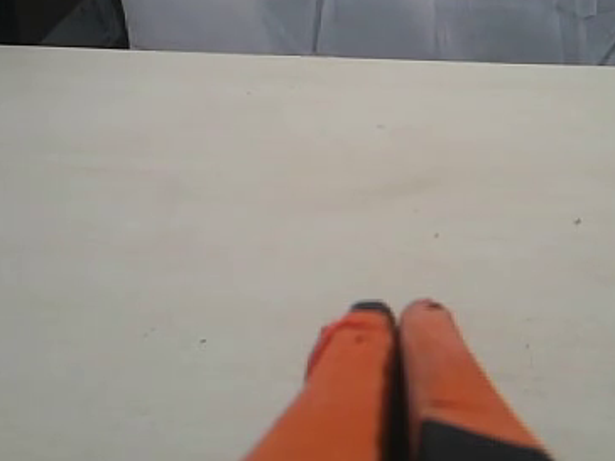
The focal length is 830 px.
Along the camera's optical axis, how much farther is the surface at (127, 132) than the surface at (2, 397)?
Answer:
Around 20.1 centimeters
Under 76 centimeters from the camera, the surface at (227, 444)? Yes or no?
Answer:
Yes
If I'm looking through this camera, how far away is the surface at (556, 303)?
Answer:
Around 42.5 centimeters
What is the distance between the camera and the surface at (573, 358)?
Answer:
Around 39.3 centimeters
